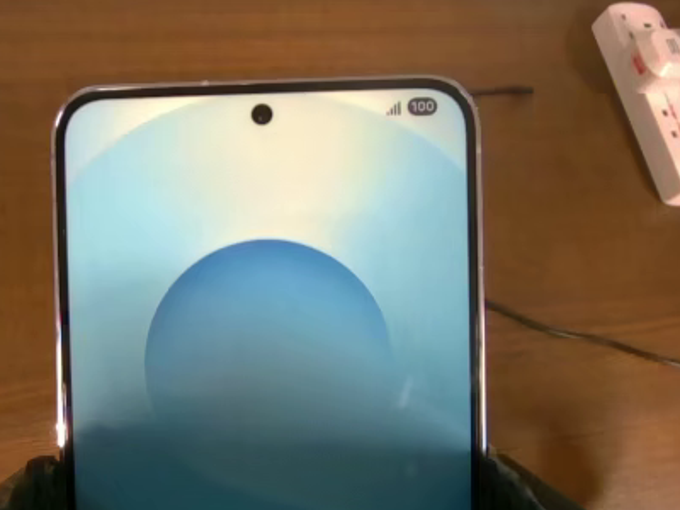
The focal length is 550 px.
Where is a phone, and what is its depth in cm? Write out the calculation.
Location: (267, 204)
Edge pixels: (60, 345), (481, 335)
Size in the image = √((481 - 60)² + (345 - 335)²) = 421 px
True size ≈ 7.0 cm
Distance from the camera = focal length × true size / size in the image = 550 × 7.0 / 421 = 9.1 cm
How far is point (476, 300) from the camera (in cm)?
9.2
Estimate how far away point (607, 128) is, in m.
0.508
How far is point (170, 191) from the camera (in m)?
0.092
